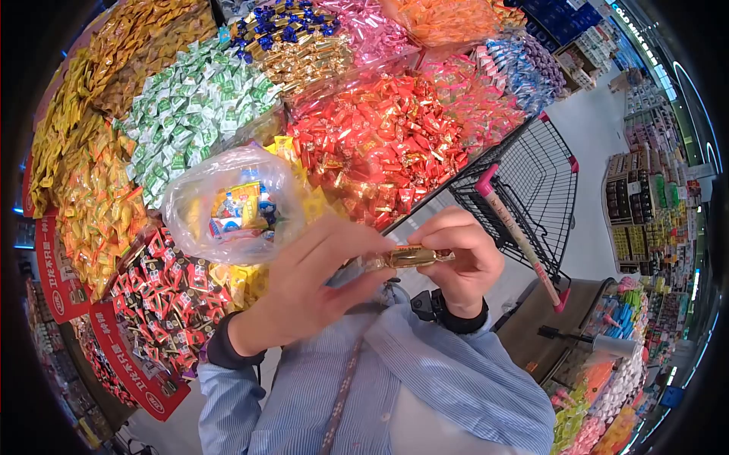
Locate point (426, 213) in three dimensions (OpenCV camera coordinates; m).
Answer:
(0.346, -0.121, 1.446)

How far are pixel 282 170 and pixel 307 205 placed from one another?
0.465 feet

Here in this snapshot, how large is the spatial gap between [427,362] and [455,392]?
4.9 centimetres

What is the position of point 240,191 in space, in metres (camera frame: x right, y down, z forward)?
(-0.168, -0.053, 0.263)

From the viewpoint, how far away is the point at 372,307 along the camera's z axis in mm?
402

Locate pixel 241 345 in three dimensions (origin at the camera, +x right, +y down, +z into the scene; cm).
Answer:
(-13.3, 11.5, 19.2)

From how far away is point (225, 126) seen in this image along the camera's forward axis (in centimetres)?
26.4

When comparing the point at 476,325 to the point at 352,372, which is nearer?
the point at 352,372

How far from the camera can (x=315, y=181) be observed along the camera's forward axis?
41.3cm

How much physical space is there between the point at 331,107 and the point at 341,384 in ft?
1.374

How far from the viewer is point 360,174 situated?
0.400m

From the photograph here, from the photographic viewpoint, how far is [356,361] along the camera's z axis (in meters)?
0.247

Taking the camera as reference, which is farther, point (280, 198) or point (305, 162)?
point (305, 162)

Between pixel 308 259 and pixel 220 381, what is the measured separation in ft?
0.797

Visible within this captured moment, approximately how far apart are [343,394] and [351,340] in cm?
9.8

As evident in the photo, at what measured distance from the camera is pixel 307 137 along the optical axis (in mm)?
394

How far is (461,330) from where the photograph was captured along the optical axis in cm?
30.5

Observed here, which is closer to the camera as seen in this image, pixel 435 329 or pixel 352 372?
pixel 352 372

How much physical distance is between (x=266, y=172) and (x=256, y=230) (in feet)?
0.318

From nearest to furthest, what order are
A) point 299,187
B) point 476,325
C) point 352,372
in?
1. point 352,372
2. point 476,325
3. point 299,187

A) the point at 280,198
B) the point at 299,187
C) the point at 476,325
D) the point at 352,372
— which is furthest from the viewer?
the point at 299,187

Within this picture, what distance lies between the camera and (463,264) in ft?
0.634

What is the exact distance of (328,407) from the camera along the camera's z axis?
7.00 inches
